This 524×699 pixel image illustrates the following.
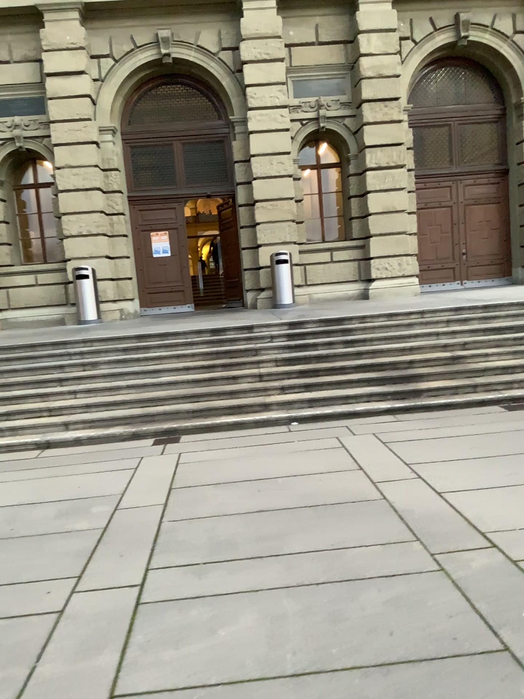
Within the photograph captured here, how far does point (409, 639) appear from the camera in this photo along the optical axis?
2615 mm

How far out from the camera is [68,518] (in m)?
4.36

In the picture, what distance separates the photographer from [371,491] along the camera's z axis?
4.47 meters

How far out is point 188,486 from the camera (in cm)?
489

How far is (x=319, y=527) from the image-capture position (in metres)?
3.90

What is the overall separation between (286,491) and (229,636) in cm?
192

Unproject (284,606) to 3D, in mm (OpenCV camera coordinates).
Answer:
(117, 1346, 2953)

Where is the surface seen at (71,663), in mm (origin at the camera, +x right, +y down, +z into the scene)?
(-863, 1462, 2635)

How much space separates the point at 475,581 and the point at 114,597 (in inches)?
76.1

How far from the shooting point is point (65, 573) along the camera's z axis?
351 cm

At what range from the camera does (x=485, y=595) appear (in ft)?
9.56

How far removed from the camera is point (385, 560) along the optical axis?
11.1 ft

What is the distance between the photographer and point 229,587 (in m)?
3.19

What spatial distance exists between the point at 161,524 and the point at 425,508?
1.88m

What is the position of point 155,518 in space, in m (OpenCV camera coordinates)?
(-0.77, 1.30, 4.25)
